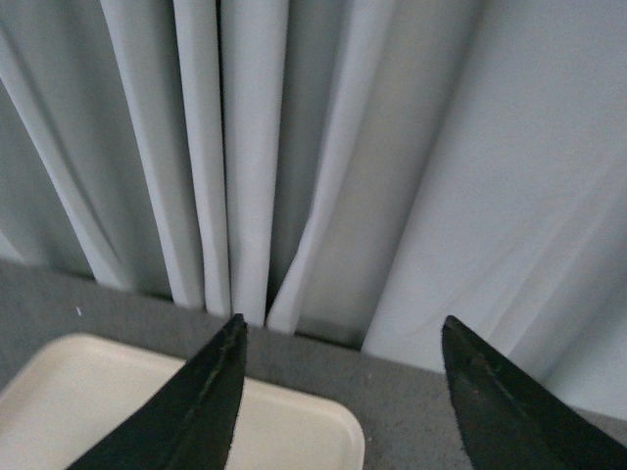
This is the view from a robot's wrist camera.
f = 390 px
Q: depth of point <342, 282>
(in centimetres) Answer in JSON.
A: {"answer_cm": 38.2}
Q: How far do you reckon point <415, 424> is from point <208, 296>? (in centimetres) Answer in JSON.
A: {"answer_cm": 24.1}
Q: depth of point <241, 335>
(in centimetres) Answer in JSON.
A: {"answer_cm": 8.8}
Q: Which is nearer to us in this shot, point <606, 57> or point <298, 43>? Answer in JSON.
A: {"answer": "point <606, 57>"}
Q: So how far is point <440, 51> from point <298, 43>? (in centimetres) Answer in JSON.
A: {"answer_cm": 8.7}
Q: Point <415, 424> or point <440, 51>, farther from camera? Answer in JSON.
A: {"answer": "point <415, 424>"}
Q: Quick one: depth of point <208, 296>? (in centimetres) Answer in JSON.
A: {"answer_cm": 41.5}
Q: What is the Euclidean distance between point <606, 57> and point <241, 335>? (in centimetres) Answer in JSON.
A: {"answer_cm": 21.3}
